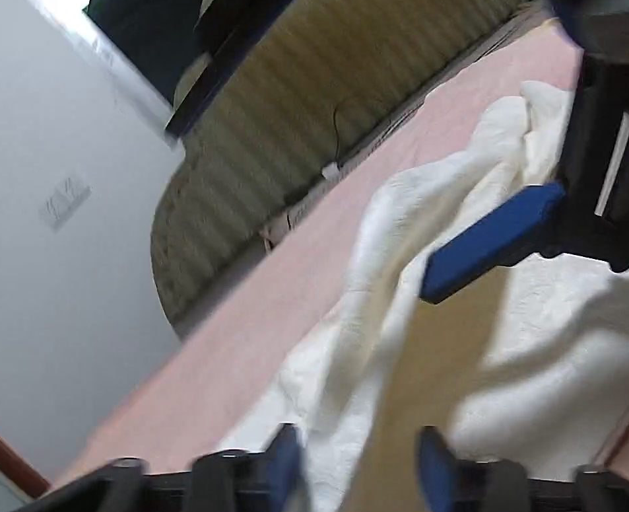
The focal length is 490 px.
Camera distance of pixel (238, 177)? Answer in a sentence.
Answer:
Its depth is about 154 cm.
Can the camera see the headboard right now? (Y/N)
Answer:
Y.
